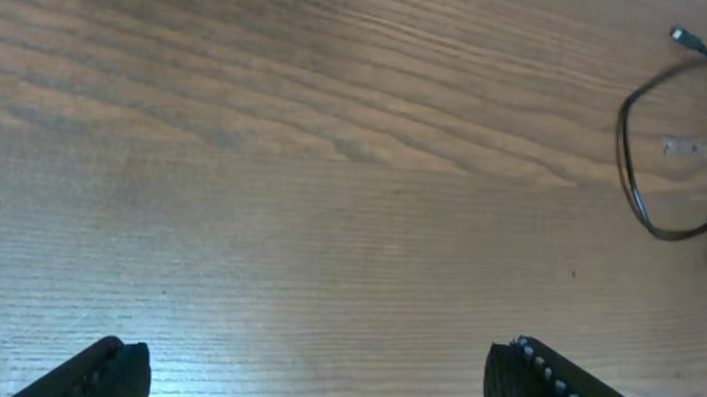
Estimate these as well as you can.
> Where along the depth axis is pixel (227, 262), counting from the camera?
29.1 centimeters
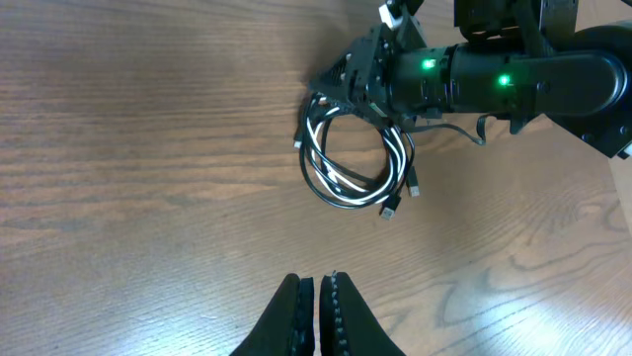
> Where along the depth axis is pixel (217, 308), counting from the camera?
29.6 centimeters
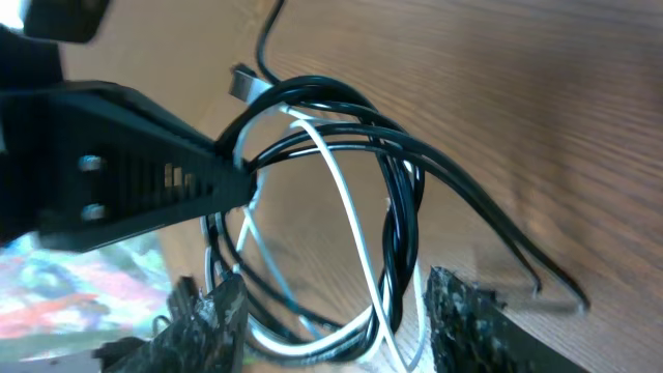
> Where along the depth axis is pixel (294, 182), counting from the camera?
51.7 centimeters
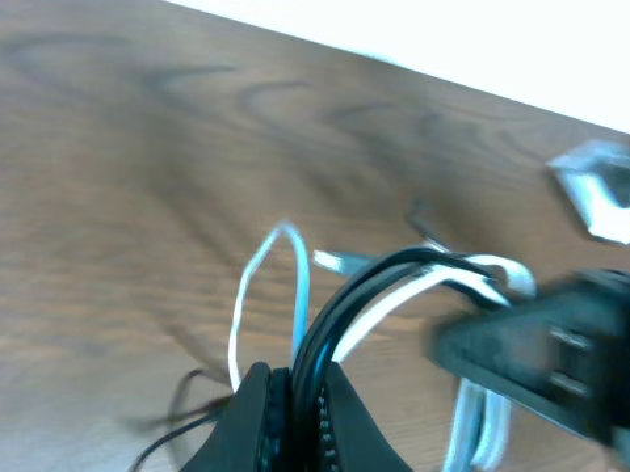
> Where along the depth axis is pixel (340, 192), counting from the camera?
46.8 centimeters
